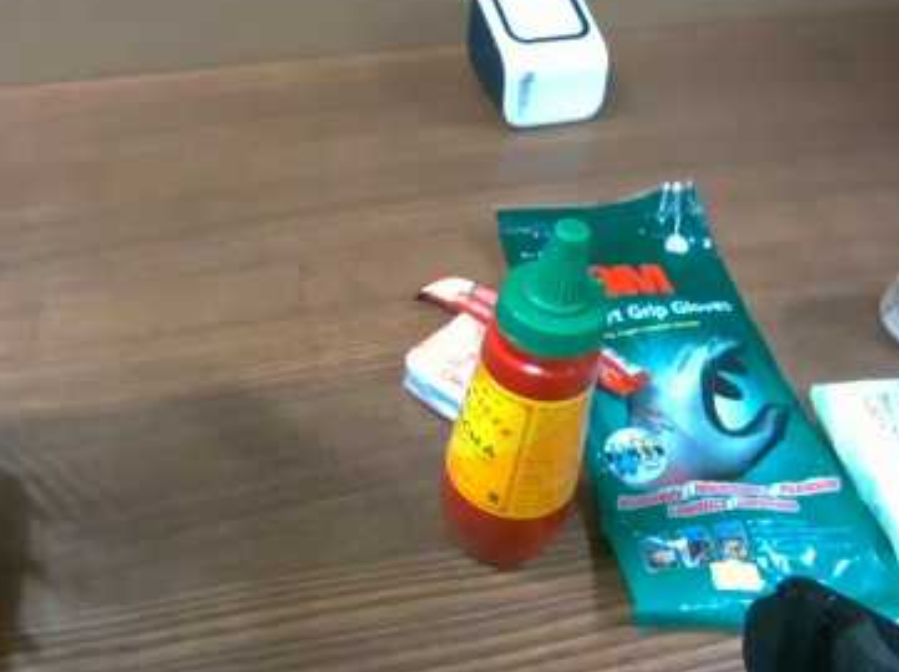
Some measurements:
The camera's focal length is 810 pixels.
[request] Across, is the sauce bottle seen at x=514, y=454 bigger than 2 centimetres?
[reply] yes
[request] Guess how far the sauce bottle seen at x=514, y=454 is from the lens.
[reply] 32.6 centimetres
